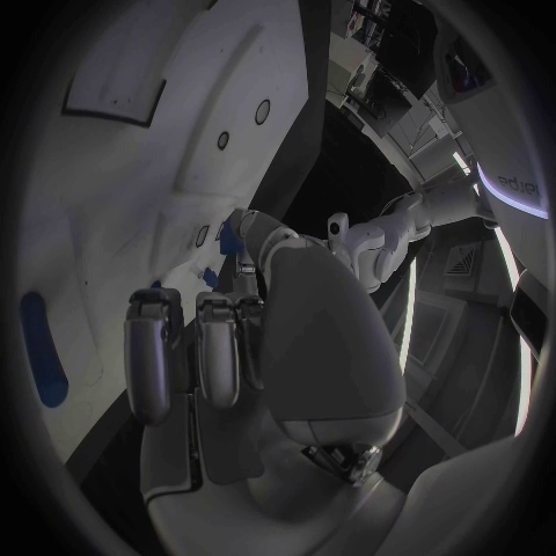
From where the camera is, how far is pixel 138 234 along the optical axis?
0.276 ft

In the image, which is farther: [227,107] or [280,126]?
[280,126]

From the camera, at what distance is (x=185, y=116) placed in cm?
6.6

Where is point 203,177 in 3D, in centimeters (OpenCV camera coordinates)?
(-5.7, -6.5, 11.1)

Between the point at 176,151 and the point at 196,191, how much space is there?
3.8 centimetres

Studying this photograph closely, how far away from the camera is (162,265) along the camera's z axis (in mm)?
126

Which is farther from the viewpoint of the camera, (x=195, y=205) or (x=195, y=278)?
(x=195, y=278)

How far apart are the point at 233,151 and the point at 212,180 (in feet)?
0.10

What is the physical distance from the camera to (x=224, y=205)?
170 mm

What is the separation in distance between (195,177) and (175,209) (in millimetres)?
26

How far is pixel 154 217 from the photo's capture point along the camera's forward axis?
9.1 centimetres

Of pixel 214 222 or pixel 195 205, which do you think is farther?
pixel 214 222

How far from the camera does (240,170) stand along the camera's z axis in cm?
15.4

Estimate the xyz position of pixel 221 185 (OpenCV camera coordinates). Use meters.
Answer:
(-0.051, -0.073, 0.141)

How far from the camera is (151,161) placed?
6.5 centimetres

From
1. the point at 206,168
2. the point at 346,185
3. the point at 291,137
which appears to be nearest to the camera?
the point at 206,168

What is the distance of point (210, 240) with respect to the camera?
0.18 m

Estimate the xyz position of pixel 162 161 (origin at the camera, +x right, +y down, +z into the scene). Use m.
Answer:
(-0.069, -0.057, 0.072)

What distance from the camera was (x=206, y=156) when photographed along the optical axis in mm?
99

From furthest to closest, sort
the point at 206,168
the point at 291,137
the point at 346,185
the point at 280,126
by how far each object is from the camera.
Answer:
the point at 346,185, the point at 291,137, the point at 280,126, the point at 206,168

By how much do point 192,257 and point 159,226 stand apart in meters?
0.07

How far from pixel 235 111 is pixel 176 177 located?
0.197ft

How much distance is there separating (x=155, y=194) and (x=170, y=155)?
2.3cm
